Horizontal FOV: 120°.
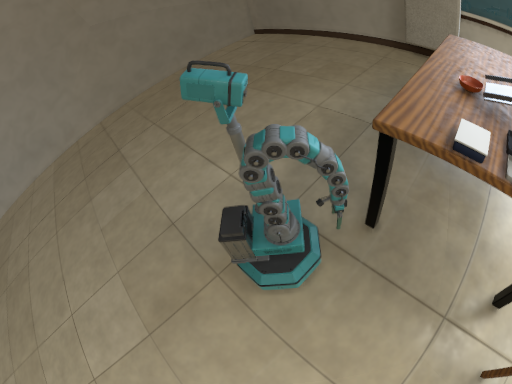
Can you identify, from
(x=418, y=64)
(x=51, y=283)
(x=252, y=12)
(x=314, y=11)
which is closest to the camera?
(x=51, y=283)

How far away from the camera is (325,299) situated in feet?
3.870

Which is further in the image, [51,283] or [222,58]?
[222,58]

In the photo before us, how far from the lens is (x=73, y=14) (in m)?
2.598

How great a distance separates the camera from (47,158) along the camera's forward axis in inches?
136.52

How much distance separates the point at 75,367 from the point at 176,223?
1.424m

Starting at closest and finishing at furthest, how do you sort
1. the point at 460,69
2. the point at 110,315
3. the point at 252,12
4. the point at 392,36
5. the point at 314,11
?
the point at 460,69 < the point at 110,315 < the point at 392,36 < the point at 314,11 < the point at 252,12

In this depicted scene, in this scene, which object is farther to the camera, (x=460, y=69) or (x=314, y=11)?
(x=314, y=11)

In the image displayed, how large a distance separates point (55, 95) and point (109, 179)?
2550mm

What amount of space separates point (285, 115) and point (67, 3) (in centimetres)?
429.4

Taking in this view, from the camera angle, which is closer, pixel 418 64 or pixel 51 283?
pixel 51 283

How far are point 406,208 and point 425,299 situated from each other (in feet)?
1.997

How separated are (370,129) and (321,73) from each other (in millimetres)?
1378

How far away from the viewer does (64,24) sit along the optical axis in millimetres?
2586

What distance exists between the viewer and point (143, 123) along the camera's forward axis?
10.500ft

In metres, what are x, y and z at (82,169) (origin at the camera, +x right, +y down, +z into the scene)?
(-2.477, -0.321, 2.889)

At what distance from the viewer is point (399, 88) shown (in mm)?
2307

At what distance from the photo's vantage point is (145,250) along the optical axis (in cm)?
168.4

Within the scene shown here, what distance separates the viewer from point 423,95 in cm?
89.9

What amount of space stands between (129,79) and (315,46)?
11.614 ft

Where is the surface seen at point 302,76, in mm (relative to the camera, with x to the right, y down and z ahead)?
(608, -1511, 2930)

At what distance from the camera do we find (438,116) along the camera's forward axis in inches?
30.97

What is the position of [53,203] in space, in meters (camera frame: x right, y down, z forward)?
(-2.783, 0.158, 2.568)
